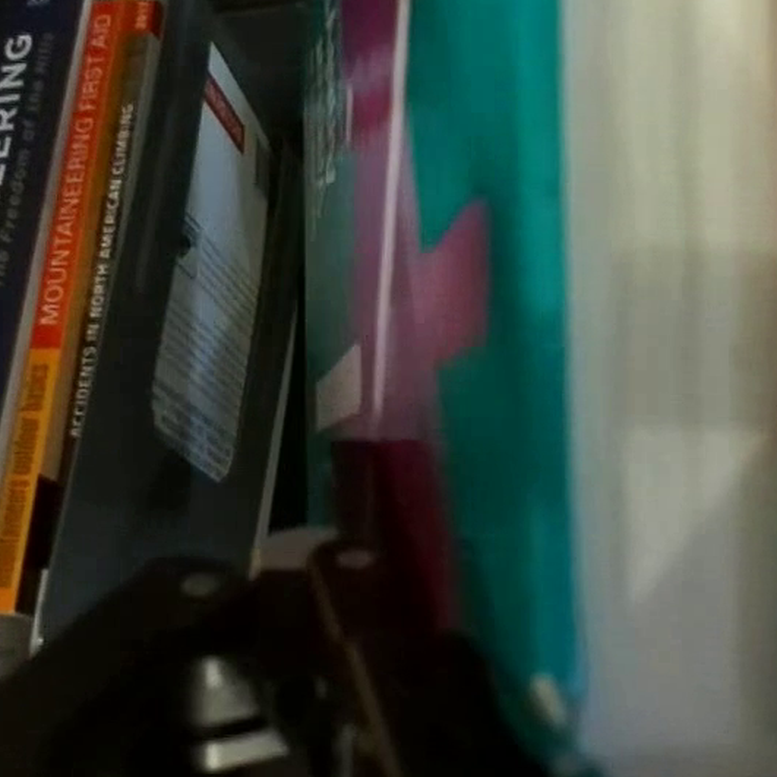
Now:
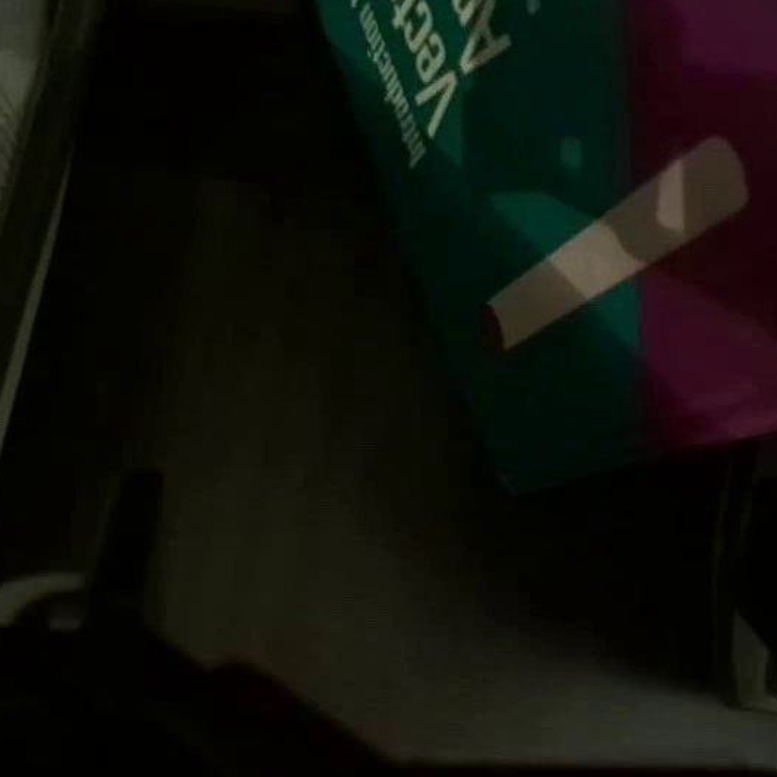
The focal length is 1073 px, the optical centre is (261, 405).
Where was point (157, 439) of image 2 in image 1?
hidden
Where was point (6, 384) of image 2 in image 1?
[267, 473]
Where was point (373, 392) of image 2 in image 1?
hidden
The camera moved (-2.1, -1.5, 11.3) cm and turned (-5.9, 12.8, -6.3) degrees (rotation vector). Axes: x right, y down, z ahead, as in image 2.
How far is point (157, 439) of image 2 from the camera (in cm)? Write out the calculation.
Match in image 1: hidden, so can't triangulate
Estimated depth ≈ 32.3 cm
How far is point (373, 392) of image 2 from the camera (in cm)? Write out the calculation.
Match in image 1: hidden, so can't triangulate
Estimated depth ≈ 30.8 cm
